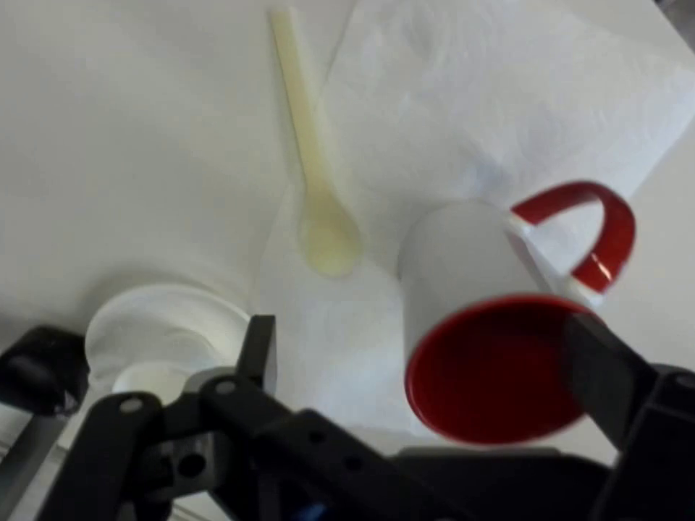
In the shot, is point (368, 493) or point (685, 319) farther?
point (685, 319)

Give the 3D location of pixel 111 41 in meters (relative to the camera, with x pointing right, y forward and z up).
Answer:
(-0.117, 0.258, 0.108)

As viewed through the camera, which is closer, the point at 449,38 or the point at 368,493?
the point at 368,493

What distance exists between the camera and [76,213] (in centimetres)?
30.5

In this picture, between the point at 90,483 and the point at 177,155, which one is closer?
the point at 90,483

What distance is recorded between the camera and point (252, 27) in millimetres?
255

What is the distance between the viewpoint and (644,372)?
12.9 centimetres

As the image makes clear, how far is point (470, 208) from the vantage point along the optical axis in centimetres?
29.2

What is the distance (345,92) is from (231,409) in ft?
0.664

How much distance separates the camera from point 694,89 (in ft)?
0.898

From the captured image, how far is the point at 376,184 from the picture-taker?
11.69 inches

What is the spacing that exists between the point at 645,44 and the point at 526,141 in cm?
6.7

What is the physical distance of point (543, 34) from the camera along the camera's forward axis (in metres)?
0.258

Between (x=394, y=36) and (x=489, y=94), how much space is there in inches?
2.23

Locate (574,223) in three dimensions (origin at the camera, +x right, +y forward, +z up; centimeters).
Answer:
(13.0, 31.2, 2.1)

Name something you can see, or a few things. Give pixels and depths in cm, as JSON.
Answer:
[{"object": "flat white sheet", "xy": [506, 100], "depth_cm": 27.4}]

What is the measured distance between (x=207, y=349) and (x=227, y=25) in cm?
19.3

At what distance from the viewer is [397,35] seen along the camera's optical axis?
0.257 m
